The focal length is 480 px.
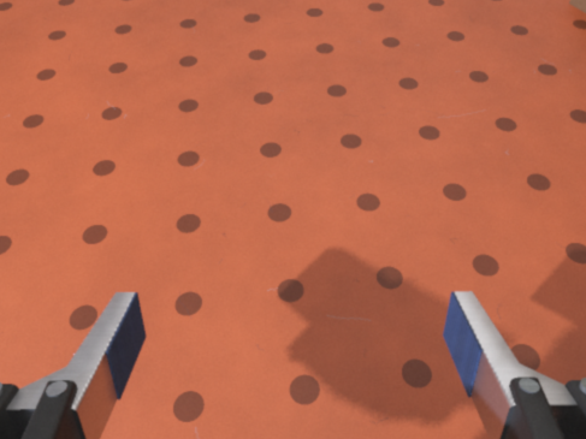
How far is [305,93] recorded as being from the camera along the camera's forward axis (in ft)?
0.98

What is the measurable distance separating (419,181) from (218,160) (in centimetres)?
10.8

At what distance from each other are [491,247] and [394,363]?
0.08m

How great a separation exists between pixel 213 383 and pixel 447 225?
0.13m

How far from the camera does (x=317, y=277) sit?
216 millimetres

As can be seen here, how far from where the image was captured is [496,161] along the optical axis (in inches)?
10.11

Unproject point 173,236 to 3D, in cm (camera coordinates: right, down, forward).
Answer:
(-5.7, 0.8, 23.3)

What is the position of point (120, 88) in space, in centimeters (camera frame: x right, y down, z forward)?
(-10.6, -8.1, 30.6)

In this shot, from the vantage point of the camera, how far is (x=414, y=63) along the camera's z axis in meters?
0.31

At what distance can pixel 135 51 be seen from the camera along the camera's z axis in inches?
13.01

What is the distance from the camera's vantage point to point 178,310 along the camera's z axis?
208 mm

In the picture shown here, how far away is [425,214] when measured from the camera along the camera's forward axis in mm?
236

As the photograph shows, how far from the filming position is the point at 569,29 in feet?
1.09

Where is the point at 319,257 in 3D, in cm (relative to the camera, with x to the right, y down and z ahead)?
(1.2, 1.8, 22.3)

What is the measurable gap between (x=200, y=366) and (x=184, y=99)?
0.17 meters

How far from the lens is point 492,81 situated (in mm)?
299
